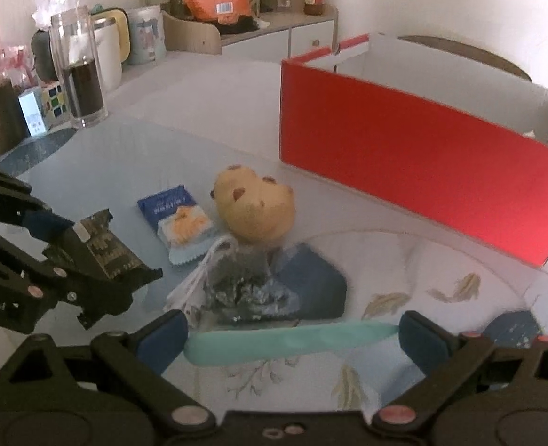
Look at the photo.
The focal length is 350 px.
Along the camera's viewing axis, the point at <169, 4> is 77.9 centimetres out.
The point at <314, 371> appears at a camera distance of 19.1 centimetres.
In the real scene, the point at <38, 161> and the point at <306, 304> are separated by 39.7 centimetres, point to point.
